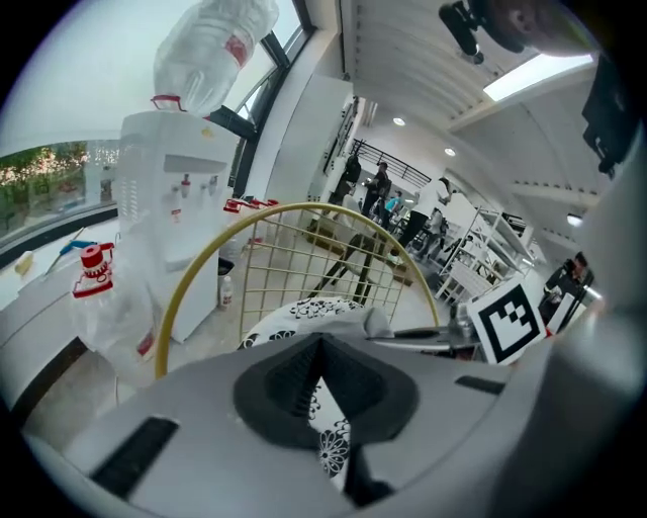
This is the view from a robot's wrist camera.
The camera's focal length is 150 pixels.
What's the depth of the cloth at (339,321) in this frame? around 20 cm
The seat at (282,316) — depth? around 26 cm
Please report the distance between the lens and the spot at pixel (306,337). around 10 cm
Quick one: depth of the spot at pixel (314,345)? around 9 cm
Do you think the spot at pixel (314,207) or the spot at pixel (253,167) is closer to the camera? the spot at pixel (314,207)
Does the gap between the lens and the spot at pixel (265,160) exceed 300 cm? Yes or no? no
Estimate the camera's range to the spot at pixel (349,345). around 9 cm
